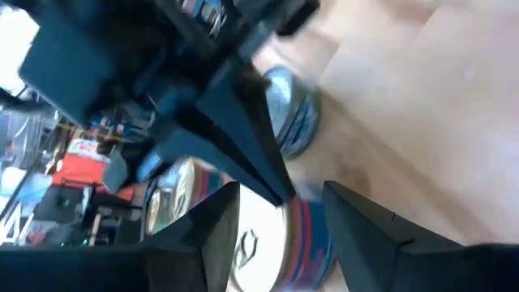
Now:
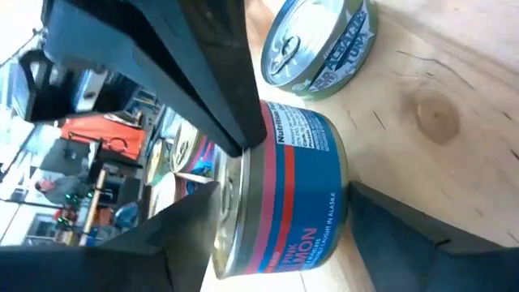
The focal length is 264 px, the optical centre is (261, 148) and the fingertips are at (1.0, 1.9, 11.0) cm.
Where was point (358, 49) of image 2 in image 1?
[307, 128]
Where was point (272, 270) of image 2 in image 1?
out of view
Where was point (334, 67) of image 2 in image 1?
[291, 142]
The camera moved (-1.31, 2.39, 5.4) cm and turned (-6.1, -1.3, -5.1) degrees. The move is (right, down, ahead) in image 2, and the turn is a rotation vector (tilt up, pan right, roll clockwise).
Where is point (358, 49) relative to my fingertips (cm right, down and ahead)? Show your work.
In image 1: (307, 128)
Lens distortion: small
With the camera's turn undone = (307, 128) rotated by (6.1, 1.3, 5.1) degrees = (317, 104)
Parallax in y = 104 − 49 = 55 px
Pixels from centre = 104 − 148 = -44 px
Depth = (focal length × move down − pixels from centre × move ahead) / parallax = (264 × 2.39 − (-44) × 5.4) / 55 = (630.96 − (-237.6)) / 55 = 868.56 / 55 = 15.8 cm
Right of the camera = (x − centre x) × depth / focal length = (358 − 261) × 15.8 / 264 = 5.8 cm
Down from the camera = (y − centre y) × depth / focal length = (49 − 148) × 15.8 / 264 = -5.9 cm
From the fingertips = (right, down, depth) − fingertips = (5.8, -5.9, 15.8) − (1.0, 1.9, 11.0) = (4.8, -7.8, 4.8) cm
Between the fingers? no
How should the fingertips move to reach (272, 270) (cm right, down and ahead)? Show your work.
In image 1: out of view, so can't triangulate
Depth by eye ≈ 9.9 cm
Right of the camera = (x − centre x) × depth / focal length = (272 − 261) × 9.9 / 264 = 0.4 cm
Down from the camera = (y − centre y) × depth / focal length = (270 − 148) × 9.9 / 264 = 4.6 cm
From the fingertips = (right, down, depth) − fingertips = (0.4, 4.6, 9.9) − (1.0, 1.9, 11.0) = (-0.6, 2.7, -1.1) cm
Between the fingers? no
